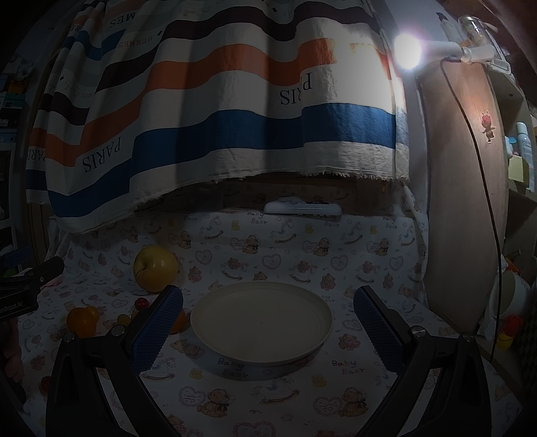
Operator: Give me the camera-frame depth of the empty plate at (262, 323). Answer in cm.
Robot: 27.4 cm.
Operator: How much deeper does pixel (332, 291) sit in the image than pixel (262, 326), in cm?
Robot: 11.2 cm.
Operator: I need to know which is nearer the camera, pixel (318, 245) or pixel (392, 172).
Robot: Pixel (392, 172).
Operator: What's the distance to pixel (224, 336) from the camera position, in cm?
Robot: 24.0 cm.
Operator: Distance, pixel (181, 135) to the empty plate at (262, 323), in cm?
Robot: 33.4 cm.
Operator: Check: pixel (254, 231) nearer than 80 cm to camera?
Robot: Yes.
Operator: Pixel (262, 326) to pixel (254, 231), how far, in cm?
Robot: 17.1 cm.
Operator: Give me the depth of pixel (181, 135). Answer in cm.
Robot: 31.5 cm.
